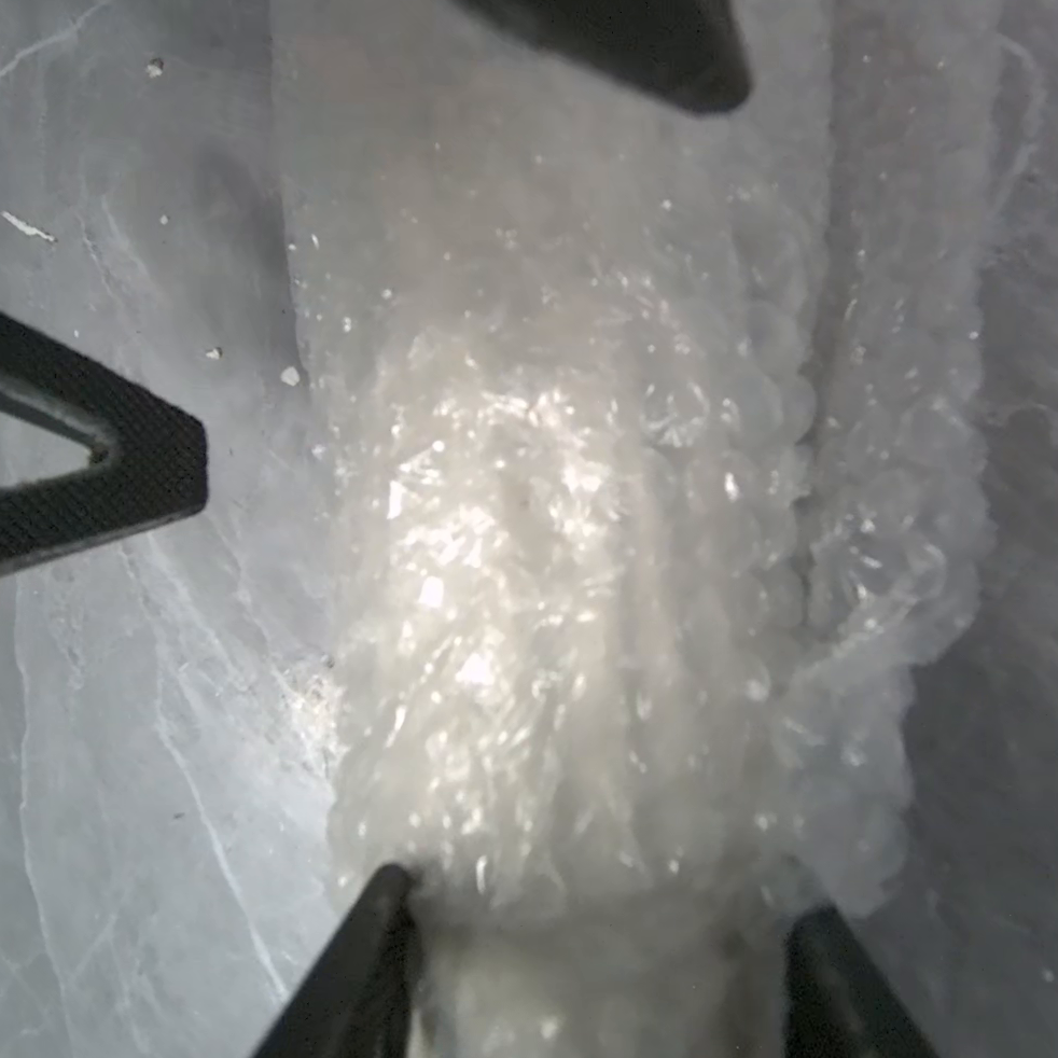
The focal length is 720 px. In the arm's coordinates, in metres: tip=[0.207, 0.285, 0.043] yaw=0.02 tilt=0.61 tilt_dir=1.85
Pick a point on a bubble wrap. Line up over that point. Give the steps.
Bubble wrap: at (487, 532)
Where the gripper would land: (609, 816)
Offset right in the picture ≈ -0.008 m
Offset up in the picture ≈ 0.044 m
Picture right, in the arm's axes = (cos(yaw), sin(yaw)) = (cos(0.02), sin(0.02)) = (1.000, 0.020)
Picture up, in the arm's axes = (-sin(yaw), cos(yaw)) = (-0.020, 1.000)
Move = offset right × picture right + offset up × picture up = -0.008 × (1.000, 0.020) + 0.044 × (-0.020, 1.000) = (-0.009, 0.044) m
Goal = tip + move = (0.207, 0.285) + (-0.009, 0.044) = (0.198, 0.329) m
Length of the move = √((-0.009)² + 0.044²) = 0.045 m
Lined up before the move (within 0.02 m)? 0.045 ≥ 0.02, so no
